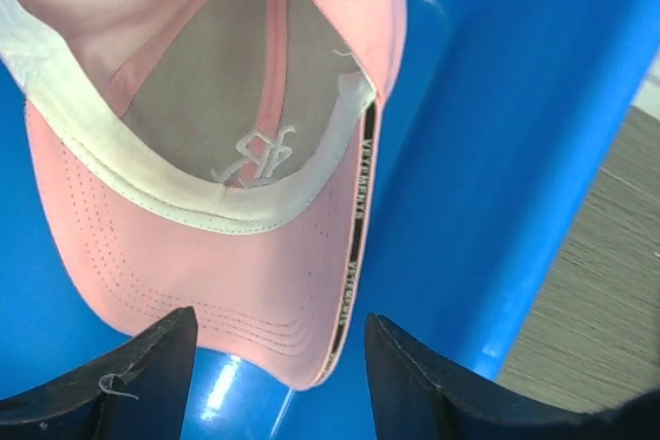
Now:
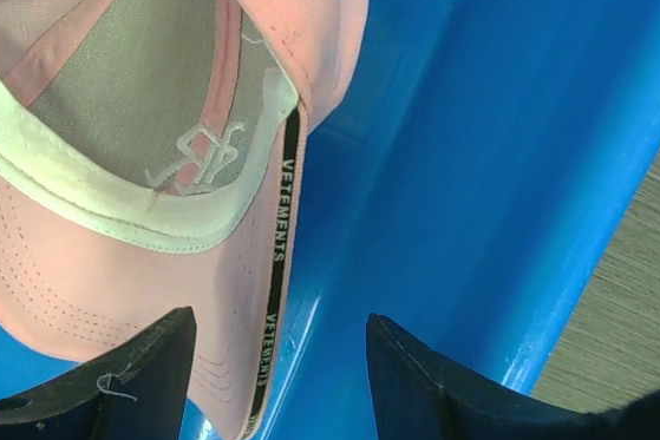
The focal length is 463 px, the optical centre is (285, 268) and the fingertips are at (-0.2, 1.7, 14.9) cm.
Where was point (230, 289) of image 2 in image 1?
[301, 256]
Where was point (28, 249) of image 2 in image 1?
[117, 240]
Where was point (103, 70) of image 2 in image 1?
[173, 87]
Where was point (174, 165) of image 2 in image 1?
[235, 164]
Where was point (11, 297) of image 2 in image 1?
[100, 283]
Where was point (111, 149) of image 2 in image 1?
[182, 153]
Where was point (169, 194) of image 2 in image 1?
[236, 187]
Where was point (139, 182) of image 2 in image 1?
[209, 179]
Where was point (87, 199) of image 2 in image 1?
[168, 195]
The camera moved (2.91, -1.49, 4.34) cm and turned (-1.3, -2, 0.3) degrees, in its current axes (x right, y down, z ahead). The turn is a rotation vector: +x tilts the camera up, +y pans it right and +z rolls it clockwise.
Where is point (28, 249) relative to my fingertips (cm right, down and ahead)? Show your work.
Match in image 1: (117, 240)
Lens distortion: small
Without the rotation = (117, 240) rotated by (1.3, 2, -0.3) degrees = (135, 231)
Parallax in x = 135 - 28 = 107 px
Pixels from centre = 135 - 285 = -150 px
Depth = (focal length * move right - pixels from centre * move ahead) / parallax = (463 * 2.91 - (-150) * 4.34) / 107 = (1347.33 - (-651)) / 107 = 1998.33 / 107 = 18.7 cm
Right of the camera = (x - centre x) * depth / focal length = (28 - 285) * 18.7 / 463 = -10.4 cm
Down from the camera = (y - centre y) * depth / focal length = (249 - 268) * 18.7 / 463 = -0.8 cm
Offset = (right, down, depth) - fingertips = (-10.4, -0.8, 18.7) - (-0.2, 1.7, 14.9) = (-10.2, -2.5, 3.8) cm
Between the fingers? no
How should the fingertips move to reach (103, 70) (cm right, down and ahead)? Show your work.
Match in image 1: (173, 87)
Lens distortion: small
Without the rotation = (173, 87) rotated by (1.3, 2, -0.3) degrees = (188, 77)
Parallax in x = 188 - 103 = 85 px
Pixels from centre = 188 - 285 = -97 px
Depth = (focal length * move right - pixels from centre * move ahead) / parallax = (463 * 2.91 - (-97) * 4.34) / 85 = (1347.33 - (-420.98)) / 85 = 1768.31 / 85 = 20.8 cm
Right of the camera ≈ -8.3 cm
Down from the camera ≈ -9.0 cm
Offset = (right, down, depth) - fingertips = (-8.3, -9.0, 20.8) - (-0.2, 1.7, 14.9) = (-8.1, -10.7, 5.9) cm
Between the fingers? no
